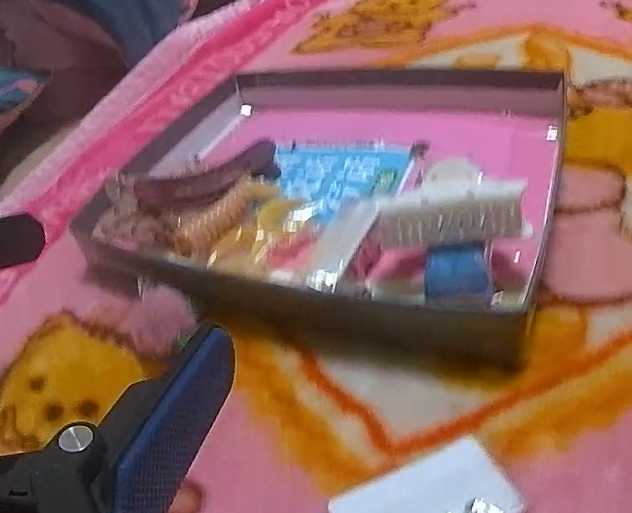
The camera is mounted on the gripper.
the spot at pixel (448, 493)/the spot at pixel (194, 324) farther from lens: the spot at pixel (194, 324)
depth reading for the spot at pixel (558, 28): 0.447 meters
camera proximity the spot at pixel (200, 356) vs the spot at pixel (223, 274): the spot at pixel (200, 356)
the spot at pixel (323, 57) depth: 0.521 meters
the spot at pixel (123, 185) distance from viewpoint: 0.344 meters
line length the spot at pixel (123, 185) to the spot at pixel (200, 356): 0.270 meters
